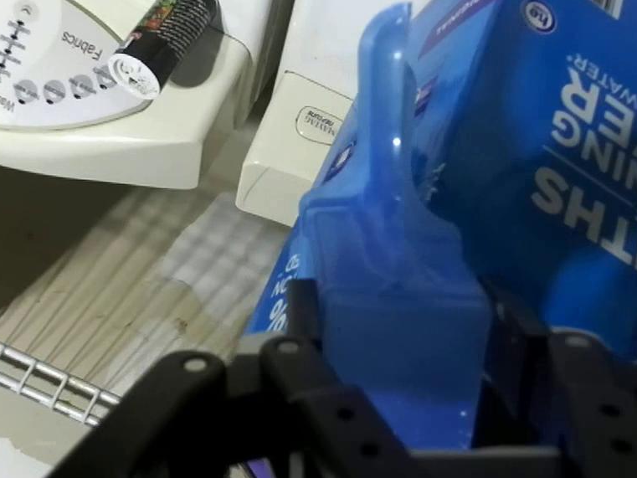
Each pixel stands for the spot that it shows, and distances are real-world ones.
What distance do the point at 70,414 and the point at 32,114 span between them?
243 mm

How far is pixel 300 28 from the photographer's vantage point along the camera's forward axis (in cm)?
45.3

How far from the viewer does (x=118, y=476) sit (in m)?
0.088

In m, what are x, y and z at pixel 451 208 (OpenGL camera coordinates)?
(0.051, 0.012, -0.241)

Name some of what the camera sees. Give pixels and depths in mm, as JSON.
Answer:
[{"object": "measuring cup", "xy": [389, 241], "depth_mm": 174}]

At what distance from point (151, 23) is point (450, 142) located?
267 mm

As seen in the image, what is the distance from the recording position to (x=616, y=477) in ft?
0.268

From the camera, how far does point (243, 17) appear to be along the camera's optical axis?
0.466m

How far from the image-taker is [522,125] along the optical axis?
0.265 meters

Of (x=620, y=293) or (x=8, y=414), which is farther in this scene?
(x=8, y=414)

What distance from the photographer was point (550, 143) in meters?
0.269

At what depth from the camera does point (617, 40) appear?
30.6 cm

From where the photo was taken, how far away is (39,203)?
2.577 ft

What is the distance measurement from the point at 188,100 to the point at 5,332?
421 millimetres

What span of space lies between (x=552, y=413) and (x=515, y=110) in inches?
7.15

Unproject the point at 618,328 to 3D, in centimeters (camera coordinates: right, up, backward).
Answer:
(12.0, -3.6, -25.4)

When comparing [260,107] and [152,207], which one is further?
[152,207]
